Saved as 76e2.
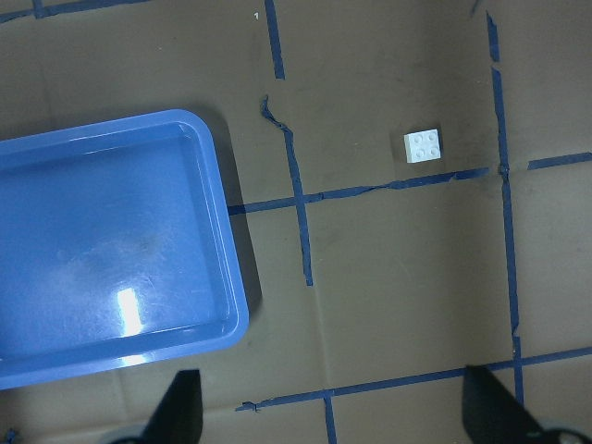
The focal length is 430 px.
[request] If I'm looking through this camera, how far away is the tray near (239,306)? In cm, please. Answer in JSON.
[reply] {"result_cm": 47.3}
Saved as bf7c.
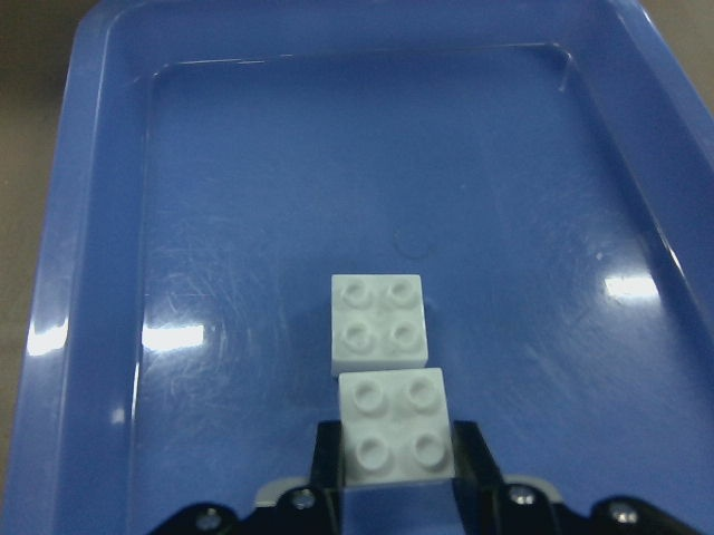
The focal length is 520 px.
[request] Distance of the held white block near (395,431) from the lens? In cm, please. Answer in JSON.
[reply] {"result_cm": 15.1}
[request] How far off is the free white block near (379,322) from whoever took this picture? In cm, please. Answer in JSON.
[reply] {"result_cm": 17.8}
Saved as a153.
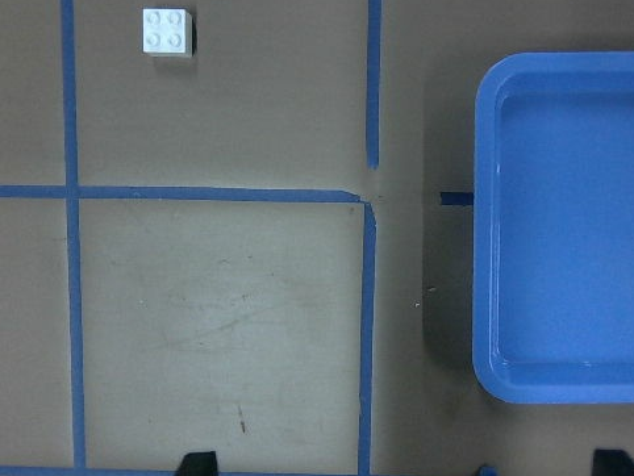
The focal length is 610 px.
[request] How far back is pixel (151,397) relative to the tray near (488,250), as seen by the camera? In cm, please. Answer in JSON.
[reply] {"result_cm": 6.9}
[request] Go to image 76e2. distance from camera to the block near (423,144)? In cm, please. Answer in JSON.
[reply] {"result_cm": 46.4}
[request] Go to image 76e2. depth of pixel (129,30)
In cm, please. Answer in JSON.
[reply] {"result_cm": 45.6}
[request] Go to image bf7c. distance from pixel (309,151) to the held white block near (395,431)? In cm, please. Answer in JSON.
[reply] {"result_cm": 13.6}
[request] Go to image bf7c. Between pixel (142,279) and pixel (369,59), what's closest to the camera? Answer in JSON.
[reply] {"result": "pixel (142,279)"}
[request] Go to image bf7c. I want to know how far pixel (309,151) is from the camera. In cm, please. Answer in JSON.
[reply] {"result_cm": 23.7}
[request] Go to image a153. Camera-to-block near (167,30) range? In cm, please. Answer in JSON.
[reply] {"result_cm": 47.5}
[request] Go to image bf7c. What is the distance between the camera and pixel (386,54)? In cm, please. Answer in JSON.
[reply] {"result_cm": 27.1}
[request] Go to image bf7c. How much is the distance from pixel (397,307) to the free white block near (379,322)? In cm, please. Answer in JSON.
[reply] {"result_cm": 0.8}
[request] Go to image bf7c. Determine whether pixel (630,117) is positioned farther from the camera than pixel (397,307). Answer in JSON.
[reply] {"result": true}
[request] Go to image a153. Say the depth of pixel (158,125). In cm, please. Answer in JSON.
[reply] {"result_cm": 49.9}
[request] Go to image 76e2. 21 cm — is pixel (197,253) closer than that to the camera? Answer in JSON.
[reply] {"result": false}
